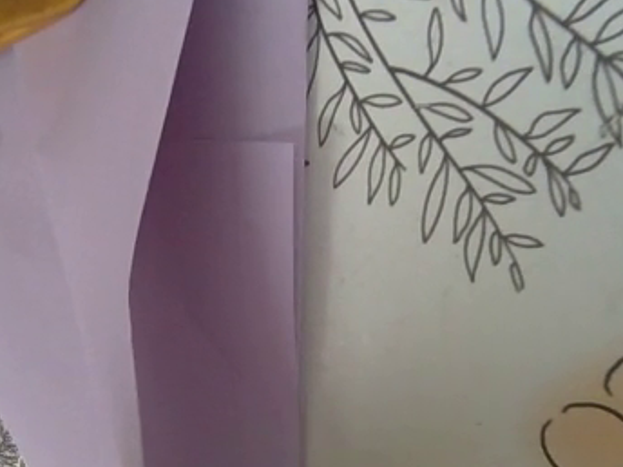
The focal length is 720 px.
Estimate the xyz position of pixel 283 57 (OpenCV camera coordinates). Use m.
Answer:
(-0.003, -0.020, 0.085)

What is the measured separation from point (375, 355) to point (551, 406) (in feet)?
0.064

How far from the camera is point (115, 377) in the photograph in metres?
0.103

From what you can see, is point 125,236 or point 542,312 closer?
point 542,312

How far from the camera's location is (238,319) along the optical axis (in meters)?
0.091

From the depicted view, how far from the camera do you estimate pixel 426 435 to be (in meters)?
0.082

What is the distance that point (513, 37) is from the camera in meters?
0.074

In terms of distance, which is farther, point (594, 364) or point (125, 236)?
point (125, 236)

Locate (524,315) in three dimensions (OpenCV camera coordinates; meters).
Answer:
(0.021, 0.009, 0.075)

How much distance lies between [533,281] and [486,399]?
14mm

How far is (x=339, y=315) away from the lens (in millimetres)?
86

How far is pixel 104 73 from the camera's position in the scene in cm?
9.4

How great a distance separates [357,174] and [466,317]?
0.065 ft

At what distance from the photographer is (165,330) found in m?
0.097

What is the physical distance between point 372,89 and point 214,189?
23mm

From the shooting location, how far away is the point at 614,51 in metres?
0.070

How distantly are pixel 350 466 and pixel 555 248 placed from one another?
0.035 meters

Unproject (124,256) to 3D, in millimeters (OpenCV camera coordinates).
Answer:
(-26, 3, 99)

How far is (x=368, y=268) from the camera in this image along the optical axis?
8.4cm

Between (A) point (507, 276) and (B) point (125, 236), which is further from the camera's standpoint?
(B) point (125, 236)

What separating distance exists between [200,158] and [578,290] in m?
0.046
